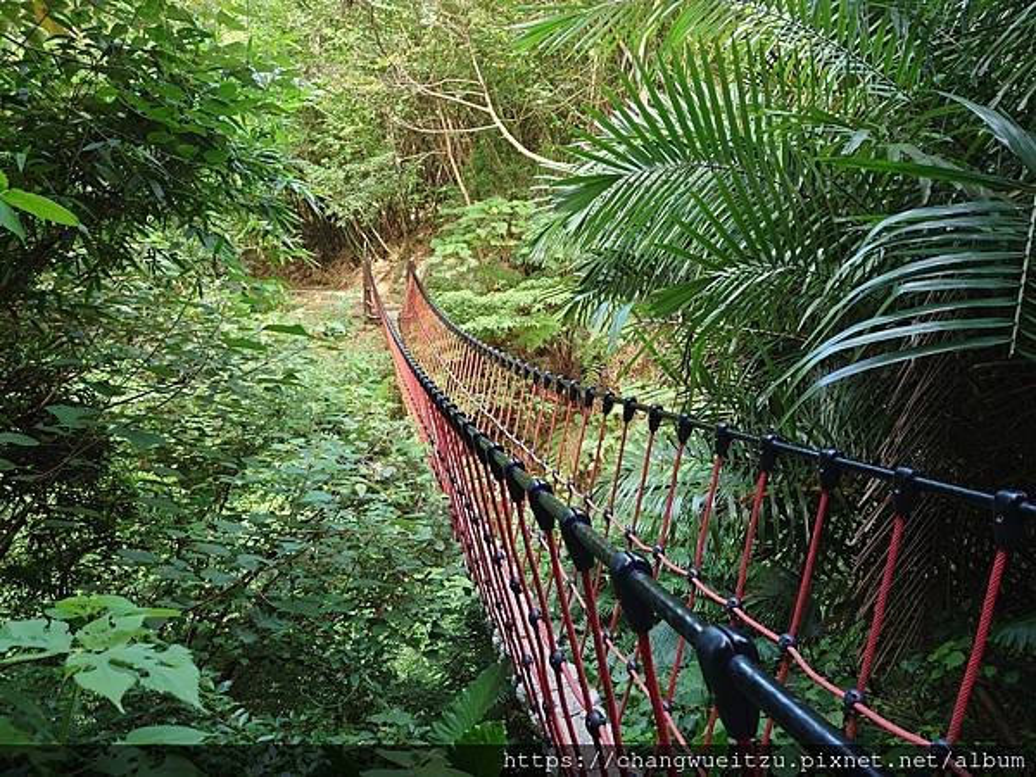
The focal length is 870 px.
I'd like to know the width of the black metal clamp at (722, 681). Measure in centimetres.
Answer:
Looks like 5.2 cm.
